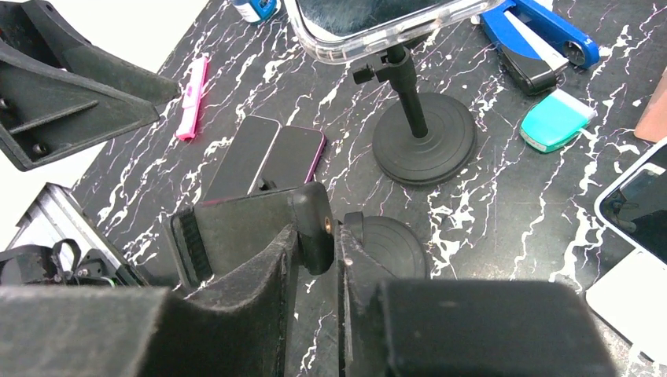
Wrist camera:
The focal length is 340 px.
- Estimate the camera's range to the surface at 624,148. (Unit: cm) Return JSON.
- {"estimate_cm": 30.4}
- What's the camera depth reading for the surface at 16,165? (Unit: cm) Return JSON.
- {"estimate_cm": 20.4}
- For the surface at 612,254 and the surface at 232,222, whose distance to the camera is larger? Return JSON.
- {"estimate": "surface at 612,254"}
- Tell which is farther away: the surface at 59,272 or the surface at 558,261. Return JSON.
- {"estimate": "surface at 59,272"}
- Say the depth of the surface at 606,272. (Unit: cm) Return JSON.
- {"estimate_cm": 27.2}
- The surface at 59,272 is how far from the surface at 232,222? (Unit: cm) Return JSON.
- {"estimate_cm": 37.7}
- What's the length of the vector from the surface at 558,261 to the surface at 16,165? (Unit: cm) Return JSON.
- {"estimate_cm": 40.4}
